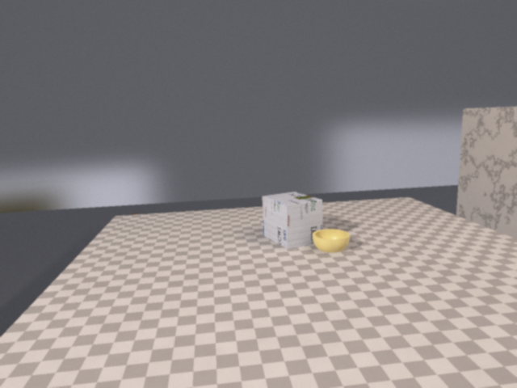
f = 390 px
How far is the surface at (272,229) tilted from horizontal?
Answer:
90°
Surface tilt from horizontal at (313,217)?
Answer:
90°
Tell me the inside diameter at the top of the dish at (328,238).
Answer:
0.06 m
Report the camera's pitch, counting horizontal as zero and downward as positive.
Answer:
11°
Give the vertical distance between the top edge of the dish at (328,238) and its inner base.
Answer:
0.02 m
